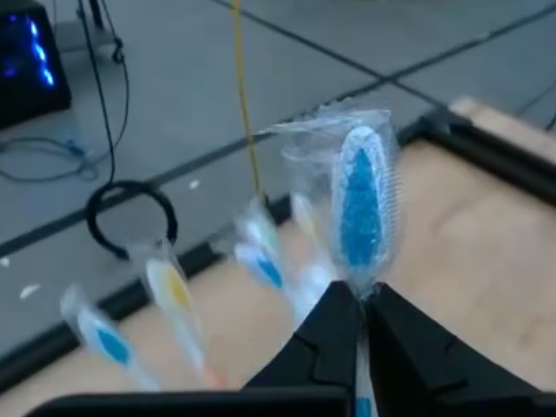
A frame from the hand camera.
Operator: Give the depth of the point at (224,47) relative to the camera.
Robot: 9 feet
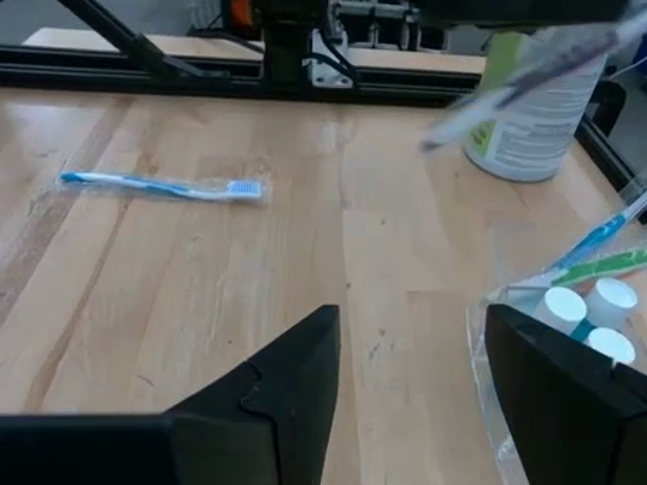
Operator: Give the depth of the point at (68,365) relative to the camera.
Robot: 1 foot
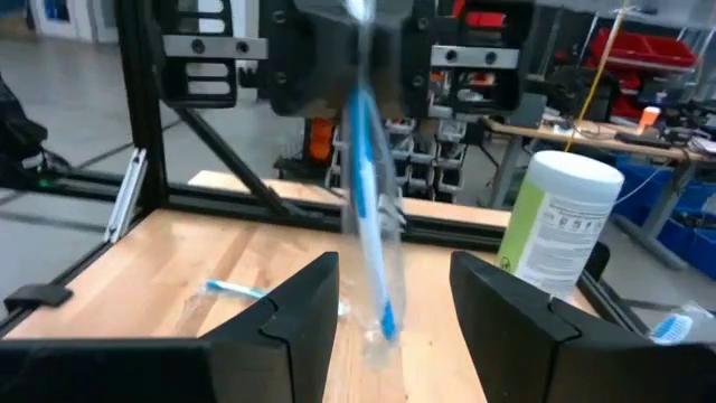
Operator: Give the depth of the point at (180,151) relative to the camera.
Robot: 10 feet
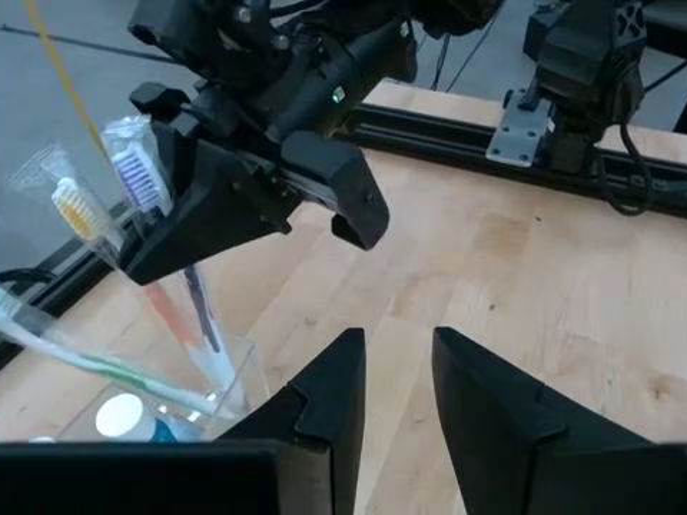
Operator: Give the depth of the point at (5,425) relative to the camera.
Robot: 1 foot
